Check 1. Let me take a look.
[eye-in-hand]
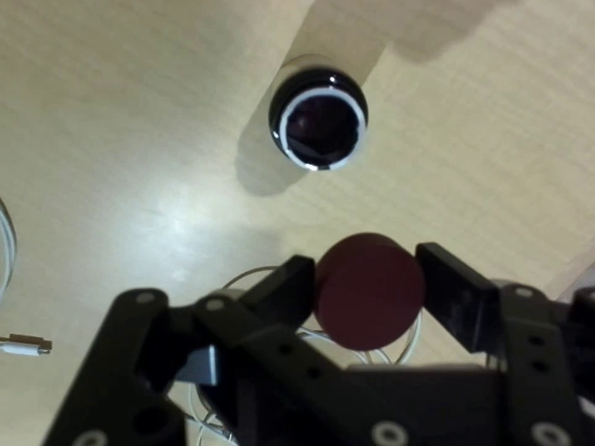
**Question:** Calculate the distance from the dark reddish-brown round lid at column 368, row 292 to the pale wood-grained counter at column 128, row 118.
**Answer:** 197 millimeters

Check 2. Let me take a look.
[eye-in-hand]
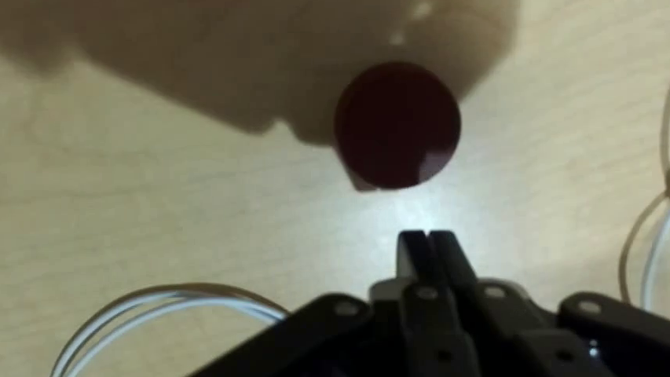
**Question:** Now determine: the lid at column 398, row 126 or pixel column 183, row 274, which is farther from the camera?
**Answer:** pixel column 183, row 274

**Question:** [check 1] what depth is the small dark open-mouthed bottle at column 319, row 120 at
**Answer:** 197 millimeters

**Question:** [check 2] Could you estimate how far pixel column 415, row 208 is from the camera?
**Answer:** 208 millimeters

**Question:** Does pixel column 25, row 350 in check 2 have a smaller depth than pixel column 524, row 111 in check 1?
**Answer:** yes

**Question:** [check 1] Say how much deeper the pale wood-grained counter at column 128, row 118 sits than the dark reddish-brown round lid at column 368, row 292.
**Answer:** 120 millimeters

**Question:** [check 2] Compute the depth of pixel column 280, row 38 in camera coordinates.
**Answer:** 183 millimeters

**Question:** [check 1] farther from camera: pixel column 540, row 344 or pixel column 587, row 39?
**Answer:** pixel column 587, row 39

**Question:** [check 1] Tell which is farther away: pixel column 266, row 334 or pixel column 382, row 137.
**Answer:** pixel column 382, row 137

